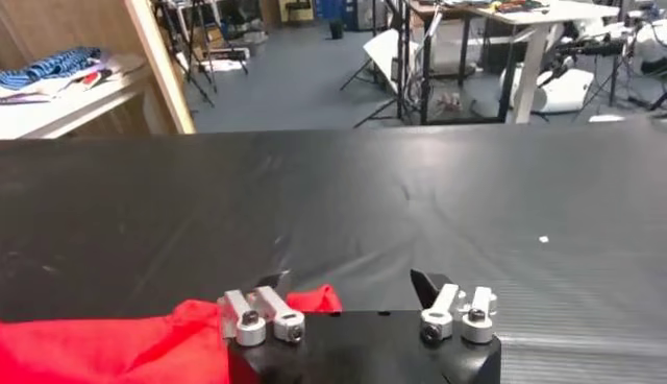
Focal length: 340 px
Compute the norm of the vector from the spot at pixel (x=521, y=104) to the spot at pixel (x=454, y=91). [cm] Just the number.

156

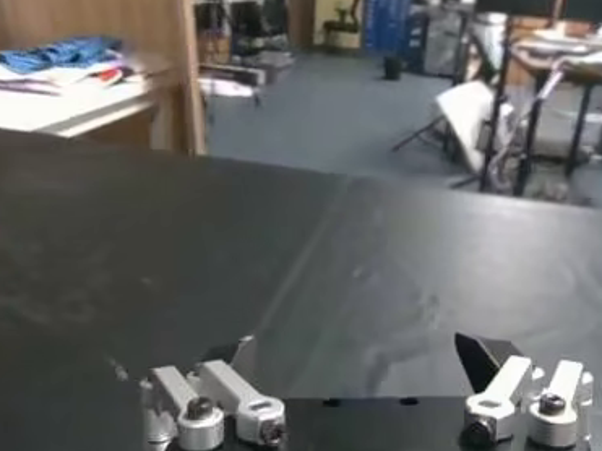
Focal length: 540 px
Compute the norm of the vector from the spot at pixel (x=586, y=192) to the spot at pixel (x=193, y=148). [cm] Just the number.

250

